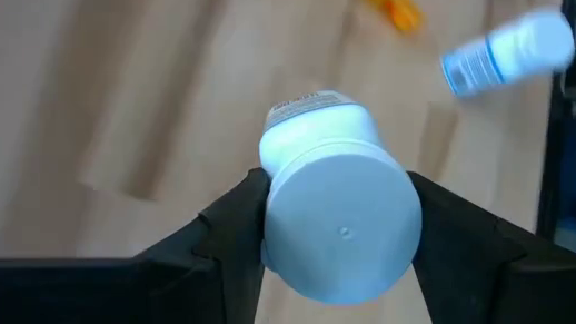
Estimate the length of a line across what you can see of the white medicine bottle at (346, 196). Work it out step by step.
Actual size ≈ 3.7 cm
Opposite edges: (267, 199), (417, 195)
Size in pixels = √((417 - 267)² + (199 - 195)²) = 150 px
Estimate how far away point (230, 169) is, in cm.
25.5
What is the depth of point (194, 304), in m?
0.05
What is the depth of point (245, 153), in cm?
26.0
